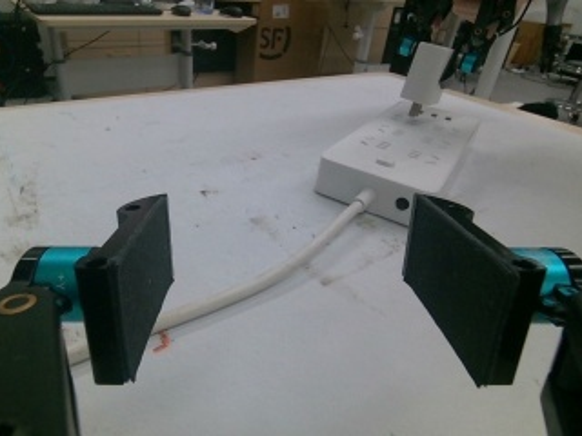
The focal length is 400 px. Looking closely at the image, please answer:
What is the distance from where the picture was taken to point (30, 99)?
2.339m

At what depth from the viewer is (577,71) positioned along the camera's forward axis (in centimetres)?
338.0

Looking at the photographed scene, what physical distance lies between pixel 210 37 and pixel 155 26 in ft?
3.057

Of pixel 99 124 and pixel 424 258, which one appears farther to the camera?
pixel 99 124

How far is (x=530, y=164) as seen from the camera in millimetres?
416

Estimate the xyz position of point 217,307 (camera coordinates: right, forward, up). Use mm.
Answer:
(-37, 192, -44)

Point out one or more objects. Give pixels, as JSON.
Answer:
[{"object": "cord", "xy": [270, 280]}]

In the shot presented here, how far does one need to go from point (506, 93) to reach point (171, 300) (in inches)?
145.56

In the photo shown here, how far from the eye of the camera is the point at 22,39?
7.164 feet

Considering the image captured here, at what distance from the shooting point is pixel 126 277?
74 millimetres

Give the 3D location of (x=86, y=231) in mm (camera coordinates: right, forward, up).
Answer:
(-126, 232, -8)

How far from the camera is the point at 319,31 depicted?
2.738 m

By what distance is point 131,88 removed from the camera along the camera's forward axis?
1.835 m

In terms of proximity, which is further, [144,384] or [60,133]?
[60,133]

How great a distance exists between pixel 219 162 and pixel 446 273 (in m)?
0.265

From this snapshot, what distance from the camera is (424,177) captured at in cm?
28.4

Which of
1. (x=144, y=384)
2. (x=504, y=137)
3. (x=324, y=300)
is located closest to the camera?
(x=144, y=384)

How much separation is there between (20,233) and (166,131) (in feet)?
0.619
